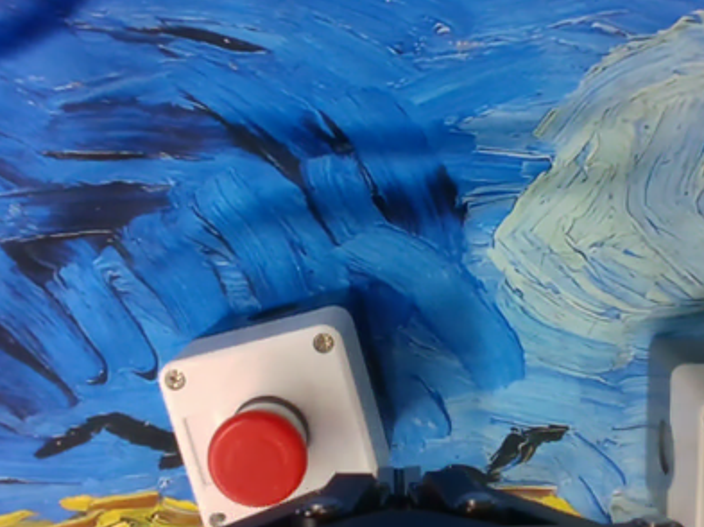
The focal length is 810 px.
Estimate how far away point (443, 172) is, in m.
0.349
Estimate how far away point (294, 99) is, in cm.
34.8
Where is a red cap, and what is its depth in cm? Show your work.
Location: (258, 457)
Edge pixels: (208, 458), (307, 458)
Size in the image = 307 - 208 = 99 px
Real size ≈ 3.3 cm
Distance from the camera = focal length * real size / size in the image = 810 * 3.3 / 99 = 27.0 cm
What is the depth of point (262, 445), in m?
0.275
